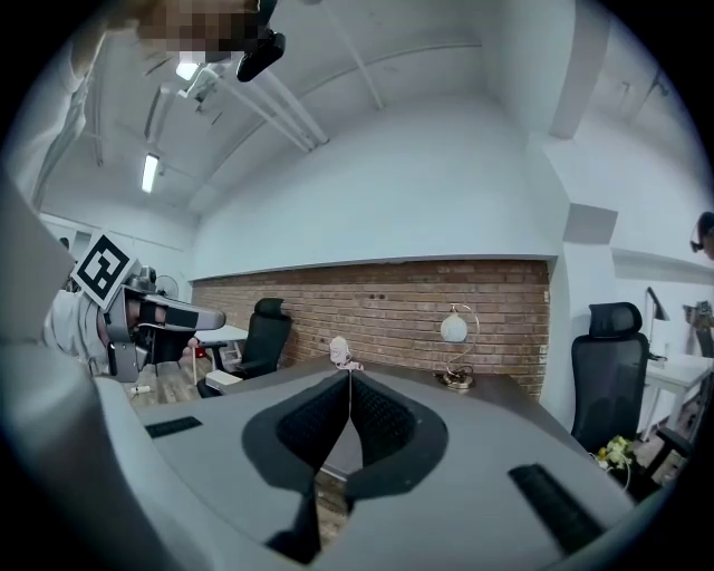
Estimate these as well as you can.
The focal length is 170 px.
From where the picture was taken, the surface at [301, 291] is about 1.43 m away.
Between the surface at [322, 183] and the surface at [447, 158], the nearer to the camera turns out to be the surface at [447, 158].
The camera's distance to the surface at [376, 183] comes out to 1.10 m.
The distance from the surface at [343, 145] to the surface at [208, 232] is 3.04 m.
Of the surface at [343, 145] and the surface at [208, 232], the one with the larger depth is the surface at [208, 232].
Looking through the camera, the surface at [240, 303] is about 1.88 m away.
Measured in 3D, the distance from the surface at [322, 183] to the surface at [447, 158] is 1.02 m.
